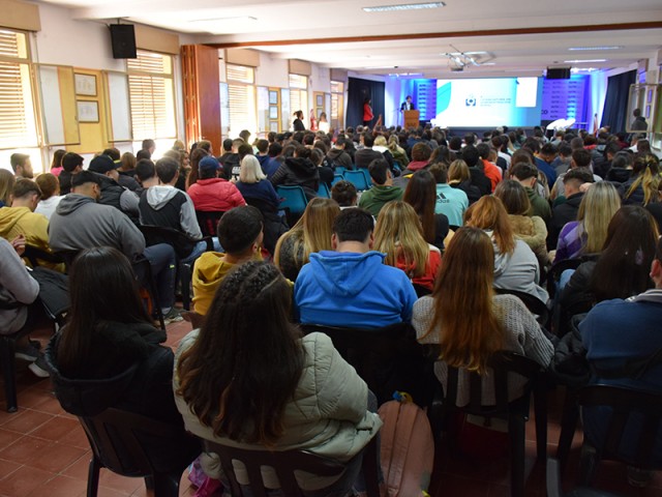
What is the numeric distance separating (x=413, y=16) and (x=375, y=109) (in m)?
13.4

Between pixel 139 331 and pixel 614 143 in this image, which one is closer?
pixel 139 331

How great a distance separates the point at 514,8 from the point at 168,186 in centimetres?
595

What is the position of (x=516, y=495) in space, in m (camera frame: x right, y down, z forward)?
(0.69, 0.92, 1.97)

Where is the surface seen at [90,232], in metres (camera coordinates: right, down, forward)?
(-1.51, -0.10, 3.32)

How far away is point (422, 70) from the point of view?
62.4ft

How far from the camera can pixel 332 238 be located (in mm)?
2703

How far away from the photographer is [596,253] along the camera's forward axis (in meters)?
2.96

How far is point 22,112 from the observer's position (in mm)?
6820

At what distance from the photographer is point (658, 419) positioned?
162 cm

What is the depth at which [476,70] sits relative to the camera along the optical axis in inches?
747

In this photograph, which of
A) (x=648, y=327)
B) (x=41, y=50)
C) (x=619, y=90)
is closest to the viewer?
(x=648, y=327)

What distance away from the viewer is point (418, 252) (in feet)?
8.73

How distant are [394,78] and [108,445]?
22741 millimetres

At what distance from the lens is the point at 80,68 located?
24.7ft

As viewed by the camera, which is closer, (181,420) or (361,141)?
(181,420)

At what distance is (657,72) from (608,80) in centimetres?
731

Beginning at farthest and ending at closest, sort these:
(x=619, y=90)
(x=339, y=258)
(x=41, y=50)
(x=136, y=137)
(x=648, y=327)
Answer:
1. (x=619, y=90)
2. (x=136, y=137)
3. (x=41, y=50)
4. (x=339, y=258)
5. (x=648, y=327)

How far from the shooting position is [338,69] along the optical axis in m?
17.8

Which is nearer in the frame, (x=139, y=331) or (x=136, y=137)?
(x=139, y=331)

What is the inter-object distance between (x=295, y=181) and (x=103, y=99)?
168 inches

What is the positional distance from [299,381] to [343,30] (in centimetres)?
903

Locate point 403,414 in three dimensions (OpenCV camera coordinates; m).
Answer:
(0.28, 0.63, 2.01)
